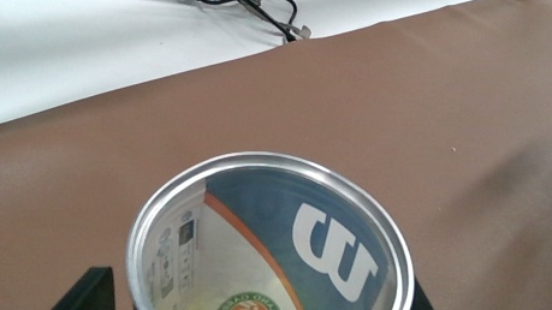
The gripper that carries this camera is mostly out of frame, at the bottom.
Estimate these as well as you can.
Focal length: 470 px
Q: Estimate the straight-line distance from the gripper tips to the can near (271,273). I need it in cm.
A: 1.1
